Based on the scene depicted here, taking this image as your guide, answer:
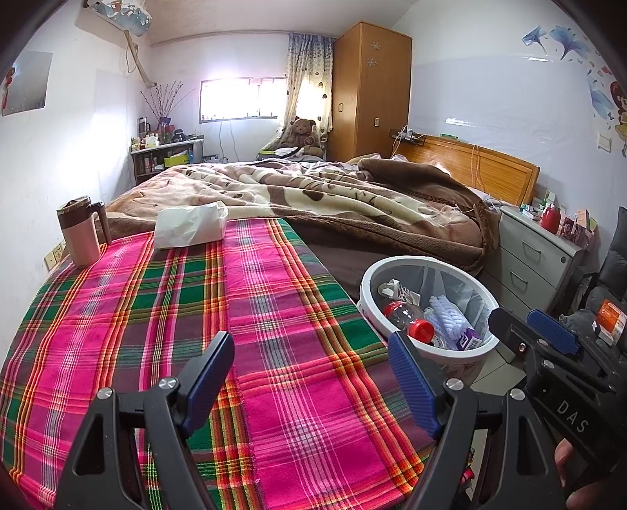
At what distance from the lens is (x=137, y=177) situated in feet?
6.008

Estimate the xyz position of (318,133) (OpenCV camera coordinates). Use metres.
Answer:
(0.089, -1.513, 2.359)

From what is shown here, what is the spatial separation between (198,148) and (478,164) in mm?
2429

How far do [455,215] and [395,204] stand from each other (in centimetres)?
28.3

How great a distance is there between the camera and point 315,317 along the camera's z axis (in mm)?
286

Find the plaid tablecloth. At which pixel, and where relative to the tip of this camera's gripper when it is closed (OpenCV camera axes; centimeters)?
[273, 313], offset (-4.4, 1.7, 15.7)

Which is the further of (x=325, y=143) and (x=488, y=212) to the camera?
(x=325, y=143)

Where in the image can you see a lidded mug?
(82, 231)

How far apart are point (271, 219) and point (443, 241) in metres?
0.543

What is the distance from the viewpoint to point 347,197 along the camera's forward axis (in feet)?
2.802

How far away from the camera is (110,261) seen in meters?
0.352

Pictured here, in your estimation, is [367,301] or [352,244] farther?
[352,244]

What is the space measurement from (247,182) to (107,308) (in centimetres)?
99.7

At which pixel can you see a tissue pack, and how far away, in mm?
[190,226], 392 mm

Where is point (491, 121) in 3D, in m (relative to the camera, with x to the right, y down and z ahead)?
(1.171, -0.964, 0.988)

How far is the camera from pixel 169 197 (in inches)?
31.70

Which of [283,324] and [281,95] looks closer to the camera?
[283,324]

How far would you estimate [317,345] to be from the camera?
24.9 centimetres

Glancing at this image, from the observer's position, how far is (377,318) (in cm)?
28.3

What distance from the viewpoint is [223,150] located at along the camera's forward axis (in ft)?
7.585
